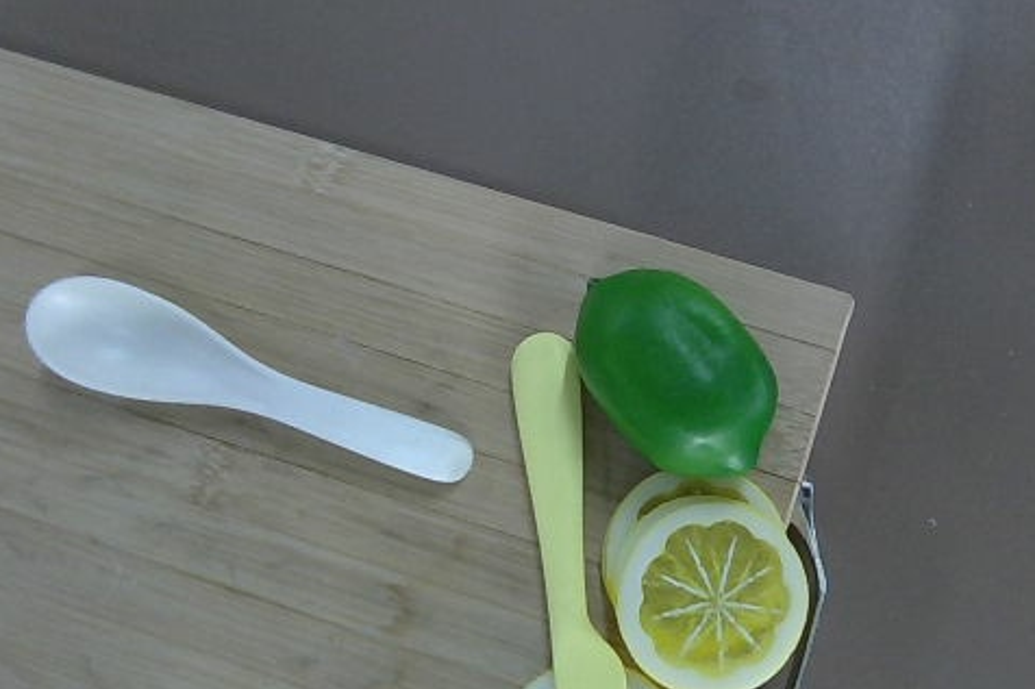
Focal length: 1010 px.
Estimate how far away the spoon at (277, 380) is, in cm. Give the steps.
Physical span: about 13.4 cm
Edge pixels: (26, 314), (421, 419)
Span in pixels = sqrt((421 - 26)^2 + (419 - 314)^2) = 409 px
Depth = focal length * physical span / span in pixels = 1010 * 13.4 / 409 = 33.1 cm
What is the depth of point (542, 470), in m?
0.33
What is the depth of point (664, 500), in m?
0.32
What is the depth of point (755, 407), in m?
0.29
